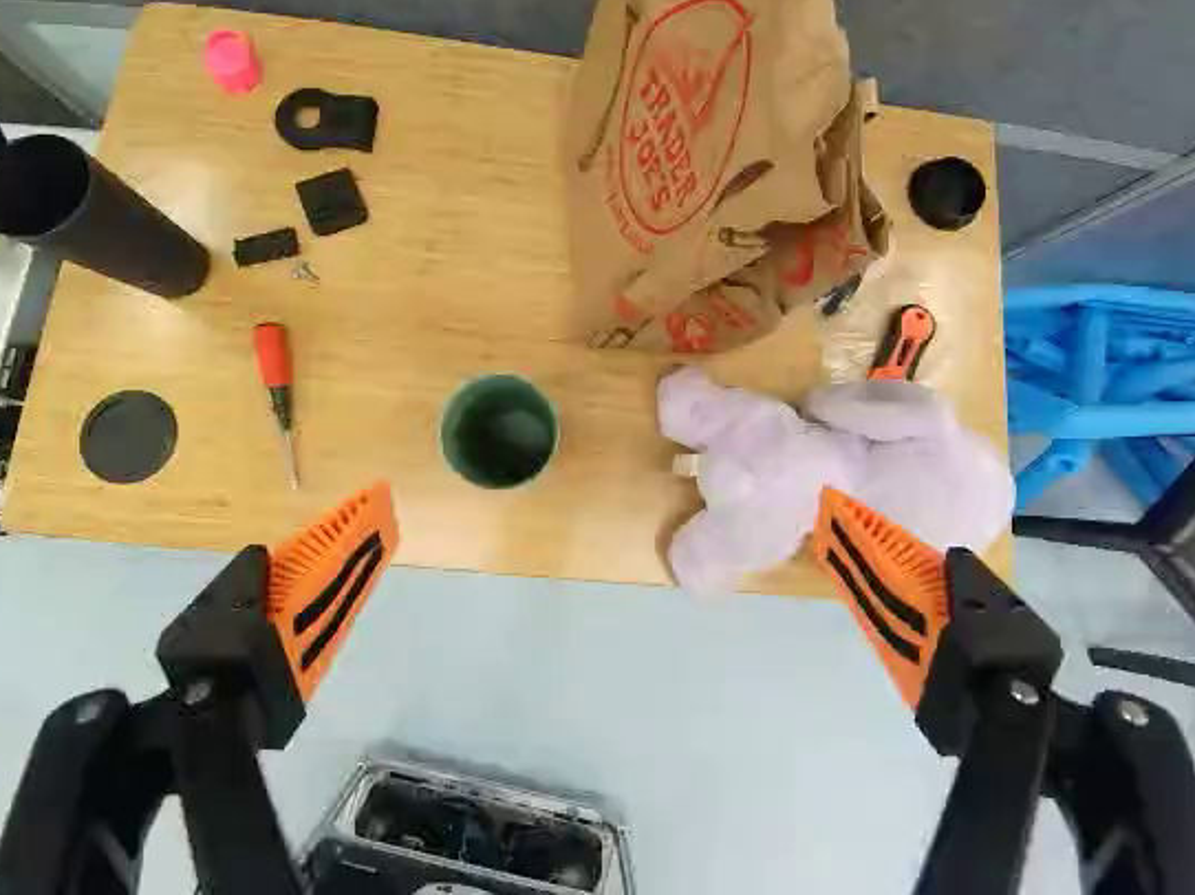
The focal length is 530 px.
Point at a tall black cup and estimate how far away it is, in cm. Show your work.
Position in the image: (47, 195)
Edges: (79, 262), (114, 174)
Size in pixels = sqrt((114 - 79)**2 + (262 - 174)**2) = 95 px
True size ~ 7.9 cm
Distance from the camera = focal length * true size / size in pixels = 530 * 7.9 / 95 = 44.1 cm
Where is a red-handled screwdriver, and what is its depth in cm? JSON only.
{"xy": [272, 342], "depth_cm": 53.2}
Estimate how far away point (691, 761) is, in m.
1.162
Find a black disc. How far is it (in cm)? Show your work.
Position in the image: (131, 430)
Edges: (80, 436), (175, 436)
Size in pixels = 175 - 80 = 95 px
True size ~ 9.5 cm
Distance from the camera = focal length * true size / size in pixels = 530 * 9.5 / 95 = 53.0 cm
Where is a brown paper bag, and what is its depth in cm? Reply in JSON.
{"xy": [724, 210], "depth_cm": 33.1}
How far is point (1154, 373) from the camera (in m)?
1.172
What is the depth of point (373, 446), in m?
0.549
